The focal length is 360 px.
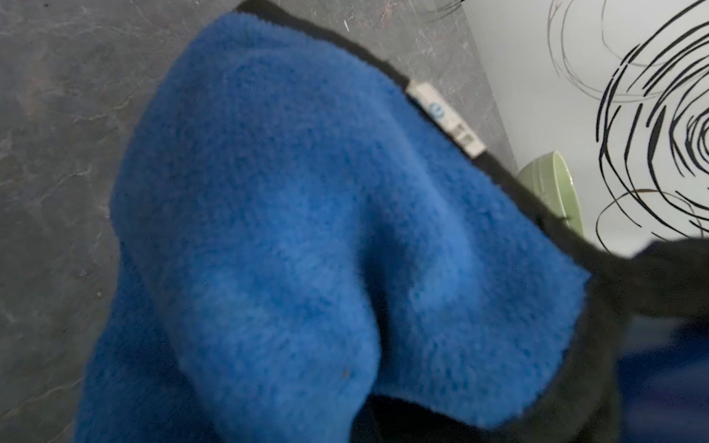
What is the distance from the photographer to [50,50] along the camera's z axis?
11.9 cm

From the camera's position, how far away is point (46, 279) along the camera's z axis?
0.112 metres

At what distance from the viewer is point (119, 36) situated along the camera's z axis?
0.140 metres

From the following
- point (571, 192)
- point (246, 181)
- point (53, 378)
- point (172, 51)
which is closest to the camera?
point (246, 181)

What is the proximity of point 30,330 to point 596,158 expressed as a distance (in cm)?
67.1

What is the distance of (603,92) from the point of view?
0.540 m

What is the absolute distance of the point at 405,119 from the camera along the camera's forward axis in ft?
0.264

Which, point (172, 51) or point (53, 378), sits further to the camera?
point (172, 51)

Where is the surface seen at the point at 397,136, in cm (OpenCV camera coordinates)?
(0.8, -1.6, 7.3)

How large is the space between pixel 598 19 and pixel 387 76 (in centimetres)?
58.4

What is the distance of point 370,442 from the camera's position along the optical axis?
74mm

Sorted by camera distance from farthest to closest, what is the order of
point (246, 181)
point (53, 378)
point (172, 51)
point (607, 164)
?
point (607, 164)
point (172, 51)
point (53, 378)
point (246, 181)

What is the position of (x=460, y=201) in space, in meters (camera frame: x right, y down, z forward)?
(0.022, -0.004, 0.078)

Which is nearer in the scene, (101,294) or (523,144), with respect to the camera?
(101,294)

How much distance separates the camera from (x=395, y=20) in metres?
0.347

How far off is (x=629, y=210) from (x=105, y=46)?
68.1 centimetres

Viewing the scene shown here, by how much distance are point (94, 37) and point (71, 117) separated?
3.5cm

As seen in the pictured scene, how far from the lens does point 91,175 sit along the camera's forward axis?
0.125 metres

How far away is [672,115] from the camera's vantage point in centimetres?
51.4

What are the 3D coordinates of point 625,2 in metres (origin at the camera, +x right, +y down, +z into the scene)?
(0.355, -0.272, 0.490)

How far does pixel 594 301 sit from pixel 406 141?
0.155ft

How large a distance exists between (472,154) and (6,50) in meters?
0.153

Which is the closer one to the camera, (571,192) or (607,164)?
(571,192)
